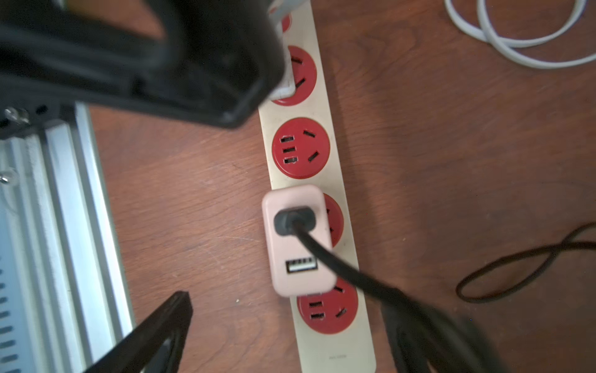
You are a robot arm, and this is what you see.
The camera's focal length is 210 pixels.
Q: Work out how far left or right the cream power strip is from the claw. Answer in a sentence.
A: The sideways correction needed to align the end effector with the cream power strip is 4 mm right.
Q: Would the gripper still be short of the cream power strip after advancing 100 mm in the direction it points?
A: no
Q: In the gripper's camera frame: up or down to point at the cream power strip? Answer in a sentence.
A: In the camera picture, the jaws need to travel toward the cream power strip by going up.
